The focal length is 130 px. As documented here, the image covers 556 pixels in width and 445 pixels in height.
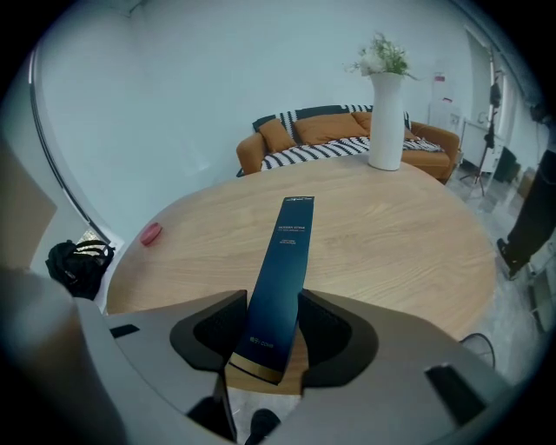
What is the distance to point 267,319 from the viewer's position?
0.290ft

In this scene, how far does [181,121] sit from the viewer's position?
34.34 inches

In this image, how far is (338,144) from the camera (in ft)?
2.27

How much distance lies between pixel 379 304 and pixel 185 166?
5.489ft

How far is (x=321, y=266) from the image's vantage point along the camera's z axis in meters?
0.15

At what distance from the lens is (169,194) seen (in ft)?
3.16

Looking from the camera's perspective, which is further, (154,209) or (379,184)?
(154,209)

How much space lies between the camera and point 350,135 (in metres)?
0.70

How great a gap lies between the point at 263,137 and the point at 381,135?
88.8 cm

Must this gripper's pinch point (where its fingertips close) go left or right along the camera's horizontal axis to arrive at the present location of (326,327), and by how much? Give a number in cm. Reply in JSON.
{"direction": "right", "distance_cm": 3.8}

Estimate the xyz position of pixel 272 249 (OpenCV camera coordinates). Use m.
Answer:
(-0.002, 0.020, 0.115)

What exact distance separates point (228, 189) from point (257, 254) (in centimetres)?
28.5

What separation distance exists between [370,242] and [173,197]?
1389mm

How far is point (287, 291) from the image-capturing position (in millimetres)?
97

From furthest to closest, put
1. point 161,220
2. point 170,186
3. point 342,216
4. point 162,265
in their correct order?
point 170,186, point 161,220, point 162,265, point 342,216

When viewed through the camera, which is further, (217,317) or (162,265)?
(162,265)

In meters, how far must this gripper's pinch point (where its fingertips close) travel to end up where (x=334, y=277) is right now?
0.08

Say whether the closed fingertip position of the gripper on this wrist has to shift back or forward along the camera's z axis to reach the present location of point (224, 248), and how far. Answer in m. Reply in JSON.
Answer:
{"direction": "forward", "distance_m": 0.100}

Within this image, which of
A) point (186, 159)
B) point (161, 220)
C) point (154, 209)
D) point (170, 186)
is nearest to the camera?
point (161, 220)

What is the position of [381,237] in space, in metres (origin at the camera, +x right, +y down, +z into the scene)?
(0.144, 0.015, 0.147)

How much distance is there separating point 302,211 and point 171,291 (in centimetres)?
23.1

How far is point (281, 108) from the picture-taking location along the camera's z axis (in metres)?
0.89

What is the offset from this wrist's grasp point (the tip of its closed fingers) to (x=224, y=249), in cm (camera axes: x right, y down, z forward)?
(-7.5, -1.5, 9.7)

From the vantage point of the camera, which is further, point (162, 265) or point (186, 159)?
point (186, 159)

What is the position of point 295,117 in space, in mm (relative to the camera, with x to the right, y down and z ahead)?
(173, -910, 898)

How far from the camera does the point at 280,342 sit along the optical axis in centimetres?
7.6

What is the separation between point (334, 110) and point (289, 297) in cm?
136.5
